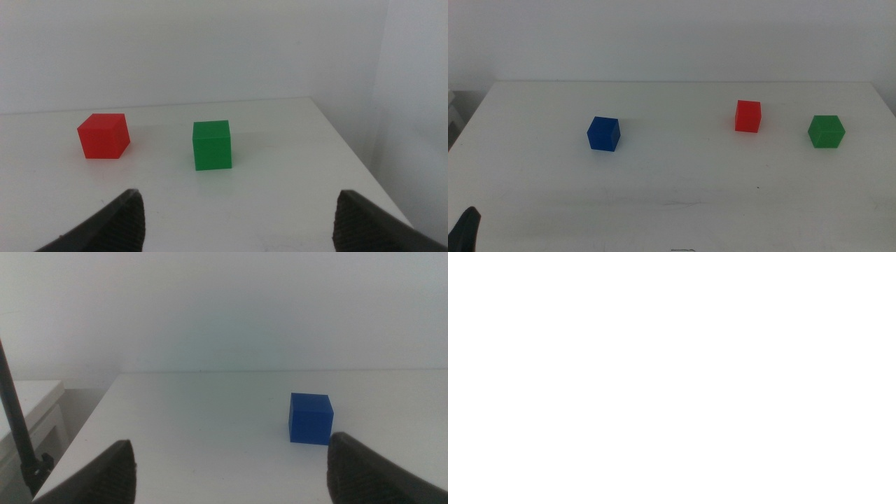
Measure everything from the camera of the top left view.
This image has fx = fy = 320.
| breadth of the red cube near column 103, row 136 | 7.3 cm |
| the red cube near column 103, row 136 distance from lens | 46.3 cm |
